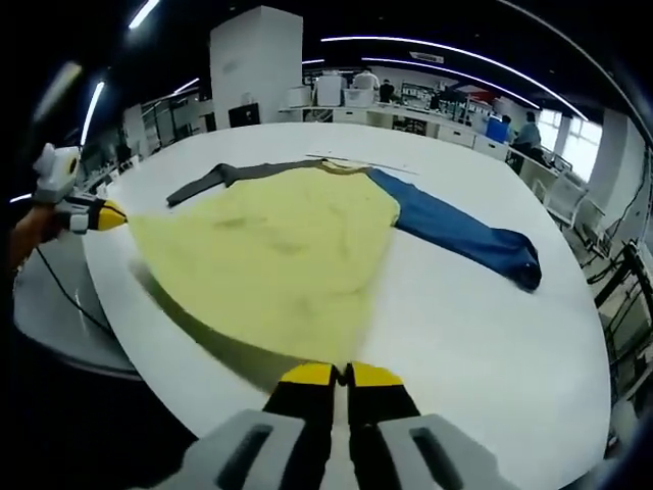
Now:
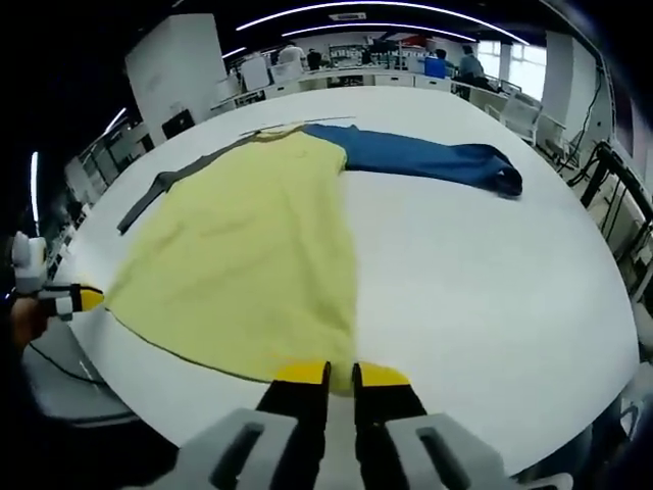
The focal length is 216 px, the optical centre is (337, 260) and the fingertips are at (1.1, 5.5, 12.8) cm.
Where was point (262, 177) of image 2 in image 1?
[322, 210]
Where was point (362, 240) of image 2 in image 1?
[393, 297]
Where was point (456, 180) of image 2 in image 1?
[485, 263]
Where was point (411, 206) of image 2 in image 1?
[441, 279]
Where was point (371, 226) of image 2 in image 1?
[404, 287]
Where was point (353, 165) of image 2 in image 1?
[402, 224]
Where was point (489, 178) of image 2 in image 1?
[514, 268]
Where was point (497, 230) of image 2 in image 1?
[505, 317]
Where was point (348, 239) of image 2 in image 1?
[377, 292]
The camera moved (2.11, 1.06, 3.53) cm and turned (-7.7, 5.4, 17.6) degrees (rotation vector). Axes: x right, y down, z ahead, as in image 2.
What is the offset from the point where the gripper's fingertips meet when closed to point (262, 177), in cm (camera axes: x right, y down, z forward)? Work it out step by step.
Same point in image 1: (322, 210)
Lens distortion: too large to triangulate
Depth ≈ 26.0 cm
Right of the camera ≈ -10.0 cm
Down from the camera ≈ -11.2 cm
Offset = (right, down, depth) − fingertips = (-10.0, -11.2, 26.0) − (1.1, 5.5, 12.8) = (-11.1, -16.7, 13.2) cm
Would closing now pinch that exact spot? no
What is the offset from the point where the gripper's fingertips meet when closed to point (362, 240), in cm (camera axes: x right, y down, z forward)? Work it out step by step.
Same point in image 1: (393, 297)
Lens distortion: too large to triangulate
Depth ≈ 17.7 cm
Right of the camera = (x − centre x) × depth / focal length = (362 − 337) × 17.7 / 216 = 2.0 cm
Down from the camera = (y − centre y) × depth / focal length = (240 − 260) × 17.7 / 216 = -1.6 cm
Offset = (right, down, depth) − fingertips = (2.0, -1.6, 17.7) − (1.1, 5.5, 12.8) = (0.9, -7.1, 4.9) cm
Would closing now pinch that exact spot? no
